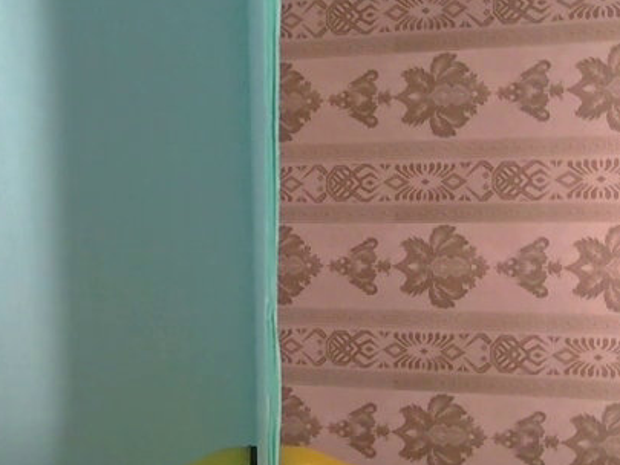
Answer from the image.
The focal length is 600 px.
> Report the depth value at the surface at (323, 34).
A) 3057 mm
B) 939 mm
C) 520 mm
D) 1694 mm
C
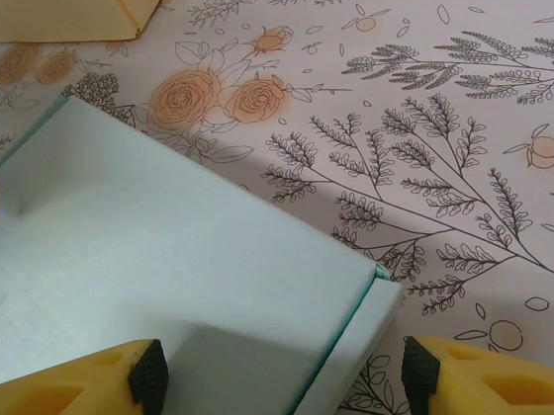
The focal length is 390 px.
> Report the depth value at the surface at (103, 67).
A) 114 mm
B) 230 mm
B
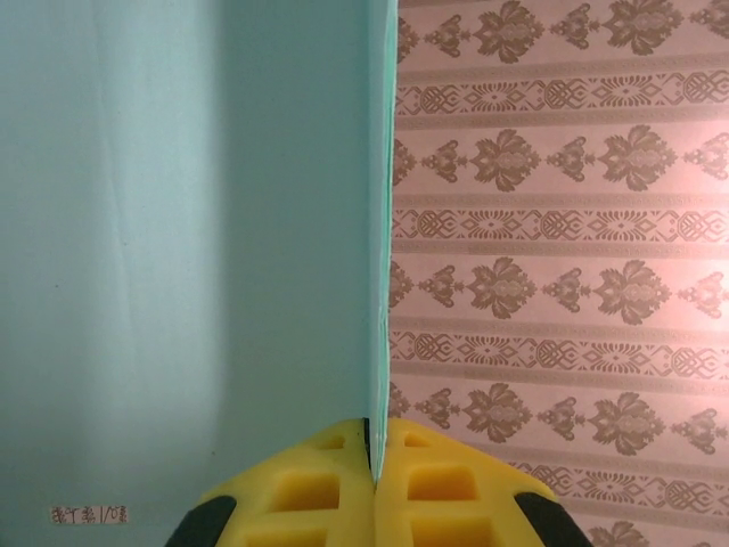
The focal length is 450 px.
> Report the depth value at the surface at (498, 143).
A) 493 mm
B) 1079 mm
A
